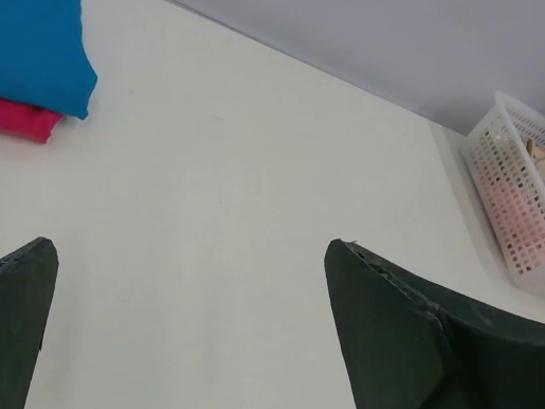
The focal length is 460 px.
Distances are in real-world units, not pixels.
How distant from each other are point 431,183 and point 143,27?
0.483 m

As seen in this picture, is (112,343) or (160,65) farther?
(160,65)

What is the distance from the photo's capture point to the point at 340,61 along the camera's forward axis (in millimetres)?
741

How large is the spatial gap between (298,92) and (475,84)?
0.354 metres

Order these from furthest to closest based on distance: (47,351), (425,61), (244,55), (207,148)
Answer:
1. (425,61)
2. (244,55)
3. (207,148)
4. (47,351)

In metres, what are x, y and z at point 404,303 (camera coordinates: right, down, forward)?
(0.027, 0.020, 0.100)

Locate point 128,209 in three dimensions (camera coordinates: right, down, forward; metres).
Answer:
(-0.128, 0.004, 0.392)

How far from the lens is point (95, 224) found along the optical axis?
36.6cm

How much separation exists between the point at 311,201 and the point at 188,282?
0.674ft

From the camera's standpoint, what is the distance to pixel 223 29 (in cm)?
61.4

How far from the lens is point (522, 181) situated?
28.70 inches

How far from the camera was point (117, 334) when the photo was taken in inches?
13.17

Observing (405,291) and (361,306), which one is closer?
(405,291)

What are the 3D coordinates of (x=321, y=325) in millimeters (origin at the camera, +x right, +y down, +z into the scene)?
(46, 119, 463)

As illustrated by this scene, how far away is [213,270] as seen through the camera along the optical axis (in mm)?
416

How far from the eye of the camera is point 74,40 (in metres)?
0.384

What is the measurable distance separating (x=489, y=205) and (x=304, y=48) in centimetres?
39.0

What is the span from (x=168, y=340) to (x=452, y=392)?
30.5cm

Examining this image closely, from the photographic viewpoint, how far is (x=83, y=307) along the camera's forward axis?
327 mm

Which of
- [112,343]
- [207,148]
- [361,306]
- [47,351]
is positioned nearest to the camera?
[361,306]

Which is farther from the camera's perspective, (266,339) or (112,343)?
(266,339)

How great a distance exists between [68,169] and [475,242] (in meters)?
0.601

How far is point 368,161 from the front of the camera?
0.666 meters
